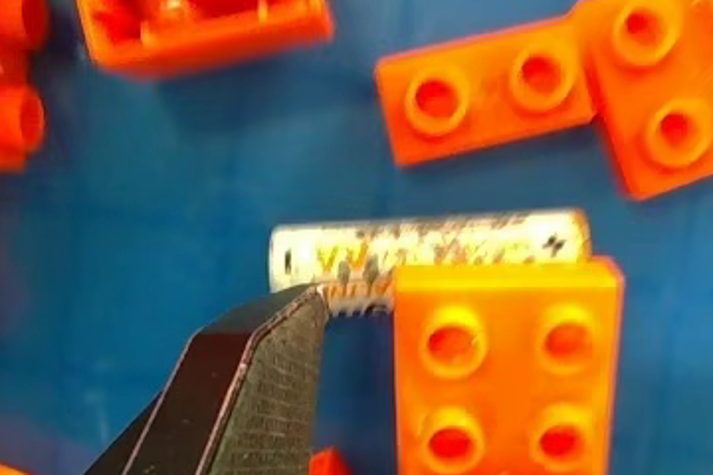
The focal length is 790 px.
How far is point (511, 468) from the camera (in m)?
0.111
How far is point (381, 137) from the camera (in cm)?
12.5
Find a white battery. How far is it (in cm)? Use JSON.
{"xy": [343, 256], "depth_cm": 11.6}
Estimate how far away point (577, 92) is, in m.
0.115
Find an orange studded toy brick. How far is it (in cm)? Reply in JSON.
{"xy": [506, 349], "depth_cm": 10.8}
